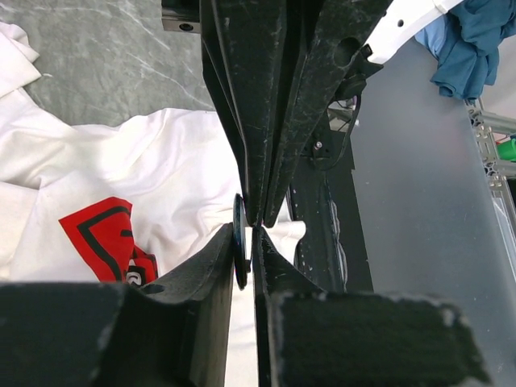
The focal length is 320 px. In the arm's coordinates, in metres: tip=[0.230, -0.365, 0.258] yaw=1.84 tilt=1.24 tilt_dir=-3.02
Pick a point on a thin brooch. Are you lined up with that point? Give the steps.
Thin brooch: pixel (239, 250)
Spot straight below the gripper: (244, 233)
Gap right in the image: about -0.010 m
Gap up in the image: about -0.012 m
Image right, in the arm's axes = (cos(yaw), sin(yaw)) = (cos(1.84), sin(1.84)) = (-0.266, 0.964)
Image up, in the arm's axes = (-sin(yaw), cos(yaw)) = (-0.964, -0.266)
Move = gap right * image right + gap up * image up = -0.010 * (-0.266, 0.964) + (-0.012) * (-0.964, -0.266) = (0.014, -0.006) m
New position = tip + move = (0.230, -0.365) + (0.014, -0.006) = (0.244, -0.371) m
Distance to move = sqrt(0.014^2 + (-0.006)^2) = 0.015 m
Lined up (within 0.02 m)? 0.015 < 0.02, so yes
